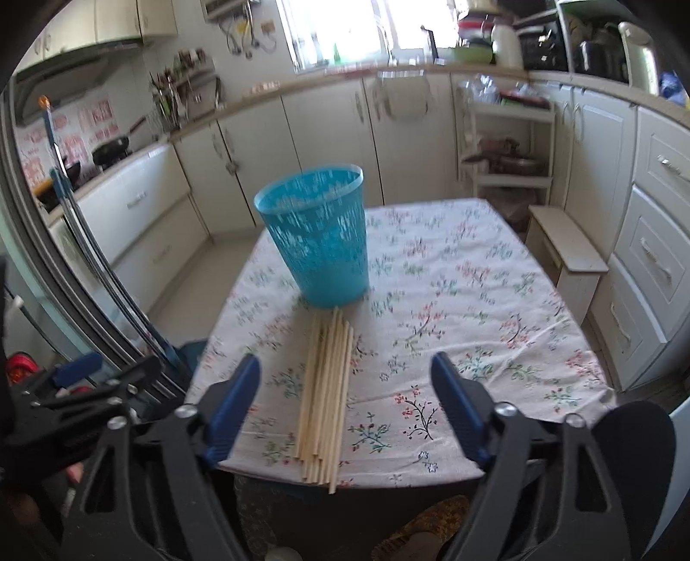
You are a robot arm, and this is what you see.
Does the photo show a flowered cloth?
Answer: yes
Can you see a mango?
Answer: no
If I'm looking through this camera, how far away is the chopsticks located at (326, 389) (cm)?
Answer: 26.7
Say whether point (199, 182) is located less than 200 cm from the camera that shot this.
Answer: yes
